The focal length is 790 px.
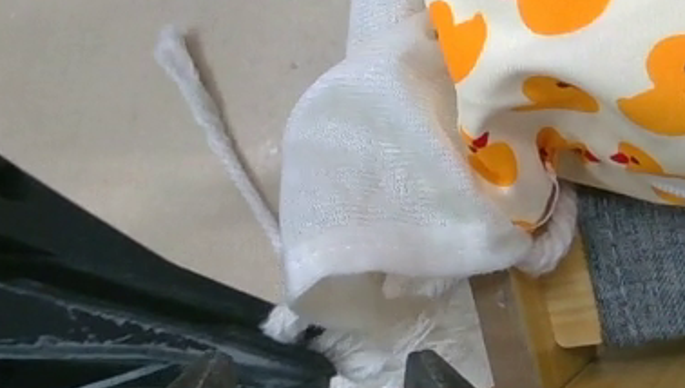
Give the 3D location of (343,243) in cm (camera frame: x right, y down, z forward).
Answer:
(0.0, 1.0, 15.1)

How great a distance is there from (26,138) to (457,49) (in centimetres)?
30.8

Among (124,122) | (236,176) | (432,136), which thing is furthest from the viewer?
(124,122)

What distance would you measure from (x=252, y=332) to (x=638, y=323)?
0.273ft

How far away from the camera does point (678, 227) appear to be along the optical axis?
0.159m

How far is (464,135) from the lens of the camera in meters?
0.143

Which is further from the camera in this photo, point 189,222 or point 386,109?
point 189,222

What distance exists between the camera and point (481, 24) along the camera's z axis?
0.435ft

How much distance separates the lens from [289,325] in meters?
0.173

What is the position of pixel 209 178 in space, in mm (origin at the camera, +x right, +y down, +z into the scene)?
(-56, -6, 329)

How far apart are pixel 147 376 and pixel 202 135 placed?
0.539 ft

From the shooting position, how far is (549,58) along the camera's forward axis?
0.126 meters

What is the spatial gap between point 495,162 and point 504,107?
14 millimetres

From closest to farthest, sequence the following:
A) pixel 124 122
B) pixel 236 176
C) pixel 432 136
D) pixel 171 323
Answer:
pixel 432 136 → pixel 171 323 → pixel 236 176 → pixel 124 122

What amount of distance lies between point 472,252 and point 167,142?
0.216 metres

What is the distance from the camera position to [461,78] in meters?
0.136

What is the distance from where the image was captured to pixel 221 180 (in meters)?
0.326

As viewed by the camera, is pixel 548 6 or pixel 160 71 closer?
pixel 548 6

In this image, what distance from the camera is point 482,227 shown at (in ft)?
0.495

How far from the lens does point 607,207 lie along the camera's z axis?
0.166 m

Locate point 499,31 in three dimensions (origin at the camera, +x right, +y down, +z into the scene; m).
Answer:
(0.025, -0.026, 0.130)

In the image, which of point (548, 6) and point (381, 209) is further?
point (381, 209)

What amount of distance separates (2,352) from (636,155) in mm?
127
